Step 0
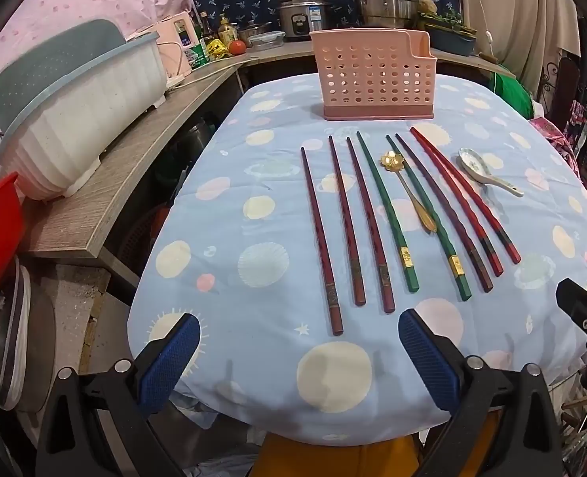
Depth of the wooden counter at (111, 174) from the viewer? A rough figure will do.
11 inches

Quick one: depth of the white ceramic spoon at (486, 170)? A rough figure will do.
9 inches

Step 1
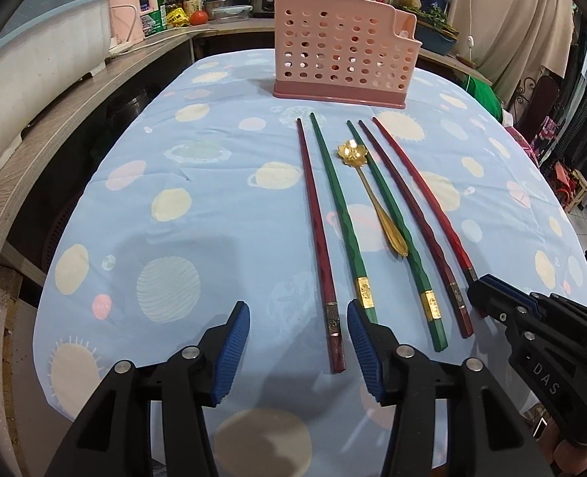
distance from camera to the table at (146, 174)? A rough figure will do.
8 inches

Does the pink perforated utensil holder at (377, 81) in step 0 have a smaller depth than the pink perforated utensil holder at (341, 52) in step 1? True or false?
false

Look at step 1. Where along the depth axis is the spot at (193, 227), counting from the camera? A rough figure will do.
6 inches

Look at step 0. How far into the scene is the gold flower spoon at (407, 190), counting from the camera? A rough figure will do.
9 inches

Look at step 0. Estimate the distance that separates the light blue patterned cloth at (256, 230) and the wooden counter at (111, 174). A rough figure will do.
10 inches

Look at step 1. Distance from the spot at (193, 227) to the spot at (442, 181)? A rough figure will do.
9 inches

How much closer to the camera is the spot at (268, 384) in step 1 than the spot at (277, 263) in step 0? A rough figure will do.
4 inches

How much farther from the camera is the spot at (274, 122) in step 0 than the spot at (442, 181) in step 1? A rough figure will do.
7 inches

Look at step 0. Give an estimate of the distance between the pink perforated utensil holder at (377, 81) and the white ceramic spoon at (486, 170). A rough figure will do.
8 inches

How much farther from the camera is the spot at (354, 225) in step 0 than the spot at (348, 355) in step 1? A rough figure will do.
4 inches

